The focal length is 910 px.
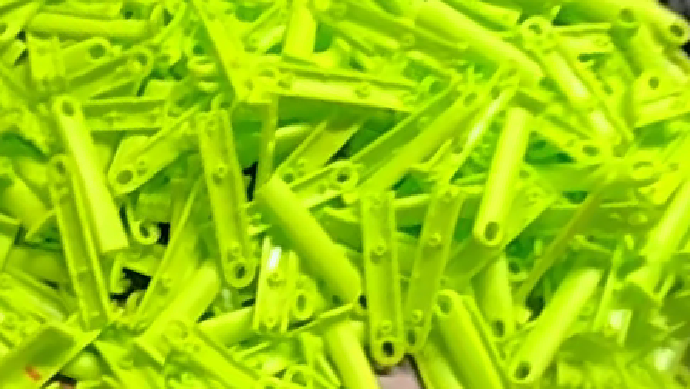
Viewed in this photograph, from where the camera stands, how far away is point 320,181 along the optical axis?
41.5 cm

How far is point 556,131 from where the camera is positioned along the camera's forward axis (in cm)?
42.7

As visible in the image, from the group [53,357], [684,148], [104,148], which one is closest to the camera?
[53,357]

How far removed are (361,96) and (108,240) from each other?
0.130 meters

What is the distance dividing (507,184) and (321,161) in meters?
0.082

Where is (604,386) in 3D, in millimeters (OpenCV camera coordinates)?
(112, 84, 408)

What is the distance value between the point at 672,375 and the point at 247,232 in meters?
0.196

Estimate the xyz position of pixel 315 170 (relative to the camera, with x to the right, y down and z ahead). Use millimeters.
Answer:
(-14, -11, 414)

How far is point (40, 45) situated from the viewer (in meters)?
0.412

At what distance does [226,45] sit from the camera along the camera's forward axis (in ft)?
1.347

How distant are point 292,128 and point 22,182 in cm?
12.4

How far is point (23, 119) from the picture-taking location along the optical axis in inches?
15.51

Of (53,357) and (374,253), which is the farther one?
(374,253)

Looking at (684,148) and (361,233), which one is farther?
(684,148)

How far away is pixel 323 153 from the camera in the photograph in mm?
415

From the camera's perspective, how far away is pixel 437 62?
42.6 centimetres

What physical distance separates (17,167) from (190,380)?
0.411ft

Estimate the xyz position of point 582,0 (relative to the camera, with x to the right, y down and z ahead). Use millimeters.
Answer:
(113, -93, 465)

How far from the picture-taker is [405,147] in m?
0.422

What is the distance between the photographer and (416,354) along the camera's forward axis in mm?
406

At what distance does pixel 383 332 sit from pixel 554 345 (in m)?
0.073

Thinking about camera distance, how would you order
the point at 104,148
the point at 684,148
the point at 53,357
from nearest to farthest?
the point at 53,357 → the point at 104,148 → the point at 684,148
